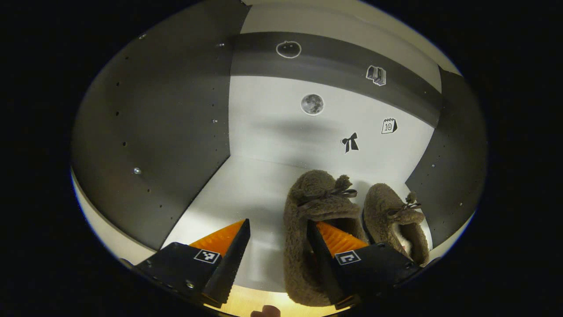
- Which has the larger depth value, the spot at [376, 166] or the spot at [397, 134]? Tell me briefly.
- The spot at [376, 166], I'd say.
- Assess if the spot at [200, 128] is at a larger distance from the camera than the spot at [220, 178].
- No.
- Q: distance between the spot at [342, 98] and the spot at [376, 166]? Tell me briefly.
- Around 190 mm.
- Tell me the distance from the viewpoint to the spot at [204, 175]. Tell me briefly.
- 211 mm, roughly.
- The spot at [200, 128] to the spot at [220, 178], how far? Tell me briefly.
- That's roughly 114 mm.
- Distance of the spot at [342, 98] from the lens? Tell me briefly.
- Depth: 203 mm.
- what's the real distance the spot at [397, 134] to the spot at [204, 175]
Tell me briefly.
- Around 385 mm.
